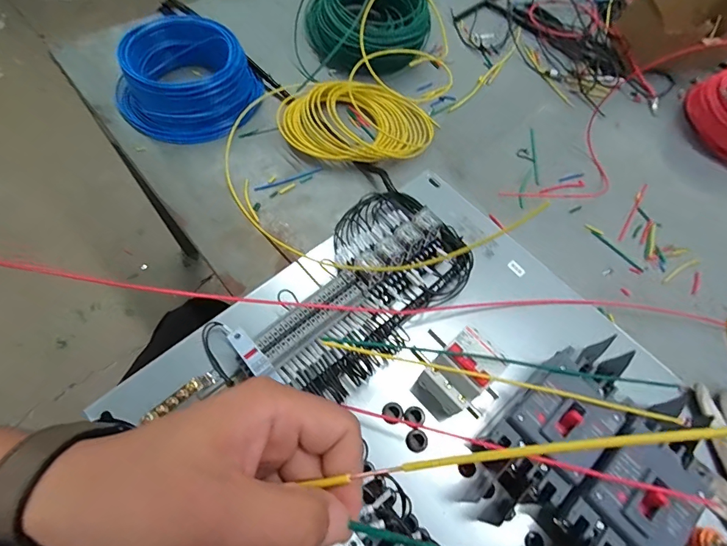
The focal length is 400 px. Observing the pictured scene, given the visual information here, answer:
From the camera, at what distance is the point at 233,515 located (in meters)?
0.15

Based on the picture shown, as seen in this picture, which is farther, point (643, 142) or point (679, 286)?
point (643, 142)

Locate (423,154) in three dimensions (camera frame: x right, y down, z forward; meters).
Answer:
(0.091, -0.179, 0.602)

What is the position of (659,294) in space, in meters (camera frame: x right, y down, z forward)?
(0.390, 0.028, 0.524)

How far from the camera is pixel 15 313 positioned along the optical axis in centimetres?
119.4

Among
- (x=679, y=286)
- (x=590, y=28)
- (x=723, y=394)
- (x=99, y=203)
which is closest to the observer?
(x=723, y=394)

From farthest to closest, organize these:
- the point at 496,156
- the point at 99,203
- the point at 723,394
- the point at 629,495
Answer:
the point at 99,203 → the point at 496,156 → the point at 723,394 → the point at 629,495

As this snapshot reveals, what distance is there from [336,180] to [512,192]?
259 millimetres

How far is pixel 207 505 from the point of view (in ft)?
0.48

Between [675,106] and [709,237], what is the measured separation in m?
0.28

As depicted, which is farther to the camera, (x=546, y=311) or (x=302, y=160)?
(x=302, y=160)

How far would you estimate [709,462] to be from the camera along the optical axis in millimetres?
409

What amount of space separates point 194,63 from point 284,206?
323mm

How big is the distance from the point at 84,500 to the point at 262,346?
237 millimetres

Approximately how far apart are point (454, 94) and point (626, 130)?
0.970 feet

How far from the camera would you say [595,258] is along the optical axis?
549 millimetres

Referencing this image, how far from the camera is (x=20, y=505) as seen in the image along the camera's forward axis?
156 mm

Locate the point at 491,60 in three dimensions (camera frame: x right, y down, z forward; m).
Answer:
(0.234, -0.388, 0.728)

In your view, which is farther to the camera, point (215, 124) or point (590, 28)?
point (590, 28)

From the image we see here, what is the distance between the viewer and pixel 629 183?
611mm

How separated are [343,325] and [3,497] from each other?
0.972 feet

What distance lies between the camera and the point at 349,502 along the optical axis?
0.18m

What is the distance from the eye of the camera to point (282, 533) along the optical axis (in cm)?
14.8
